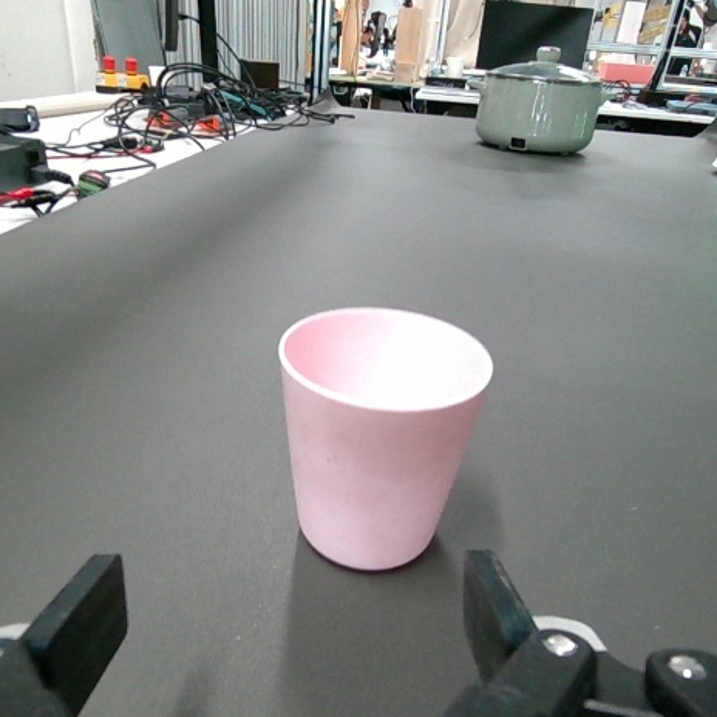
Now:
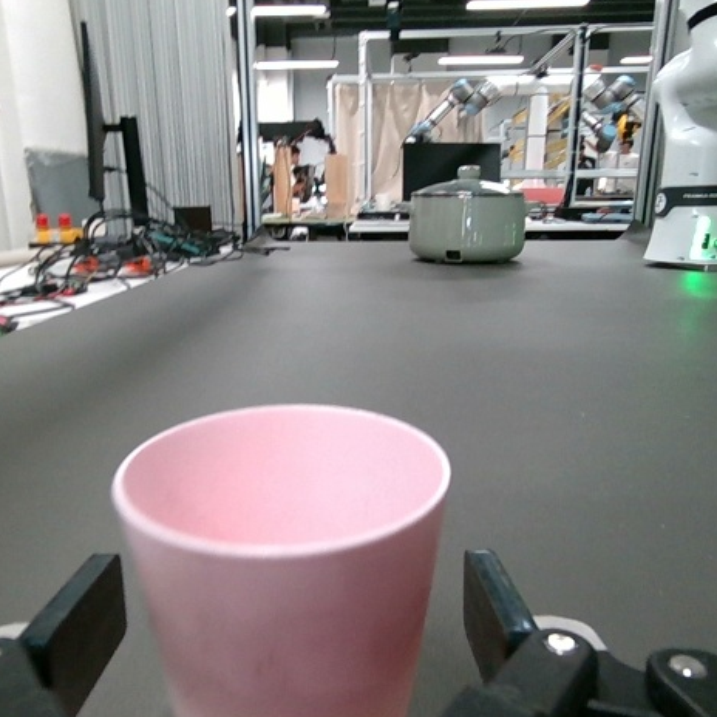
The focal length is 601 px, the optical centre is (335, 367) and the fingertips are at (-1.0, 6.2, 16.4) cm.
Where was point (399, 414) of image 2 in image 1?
[452, 314]
